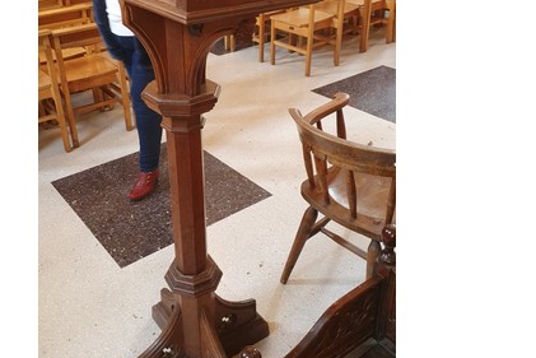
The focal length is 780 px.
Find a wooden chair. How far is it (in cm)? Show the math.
Pixel: (343, 184)
Edge pixels: (335, 93), (367, 277)
Span in pixels = √((367 − 335)² + (277 − 93)²) = 187 px
Real span ≈ 68.0 cm
Distance from the camera = focal length × real span ÷ span in pixels = 780 × 68.0 ÷ 187 = 283.6 cm
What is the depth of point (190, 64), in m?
2.195
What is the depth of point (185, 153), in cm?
237.3
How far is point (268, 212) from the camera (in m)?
3.729
